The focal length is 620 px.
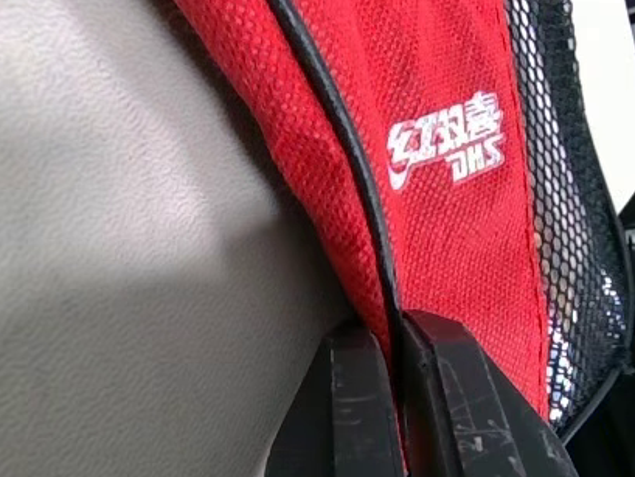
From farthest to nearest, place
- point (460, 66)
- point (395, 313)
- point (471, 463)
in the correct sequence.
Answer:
point (460, 66) → point (395, 313) → point (471, 463)

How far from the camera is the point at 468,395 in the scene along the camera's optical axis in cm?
7.0

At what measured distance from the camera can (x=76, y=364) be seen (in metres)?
0.07

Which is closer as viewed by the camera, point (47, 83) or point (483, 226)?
point (47, 83)

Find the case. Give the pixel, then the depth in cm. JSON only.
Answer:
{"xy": [433, 94], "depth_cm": 11.8}

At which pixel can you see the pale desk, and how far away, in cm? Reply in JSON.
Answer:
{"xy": [30, 280], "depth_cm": 7.2}

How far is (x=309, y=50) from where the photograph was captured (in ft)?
0.26

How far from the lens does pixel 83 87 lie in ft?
0.26

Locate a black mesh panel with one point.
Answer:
(575, 201)

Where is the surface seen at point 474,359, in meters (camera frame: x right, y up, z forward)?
(0.020, -0.015, 0.075)

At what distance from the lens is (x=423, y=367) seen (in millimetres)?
75

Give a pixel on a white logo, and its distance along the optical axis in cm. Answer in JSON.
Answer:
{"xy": [447, 139], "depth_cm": 12.1}

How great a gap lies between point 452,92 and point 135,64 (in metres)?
0.07

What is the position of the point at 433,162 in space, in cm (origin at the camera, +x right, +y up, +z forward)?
(2.2, 1.4, 11.7)

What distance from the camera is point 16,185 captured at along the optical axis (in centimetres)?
7.2

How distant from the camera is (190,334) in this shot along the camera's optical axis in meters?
0.09

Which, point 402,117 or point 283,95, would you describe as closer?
point 283,95

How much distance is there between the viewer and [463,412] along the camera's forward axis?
0.07m
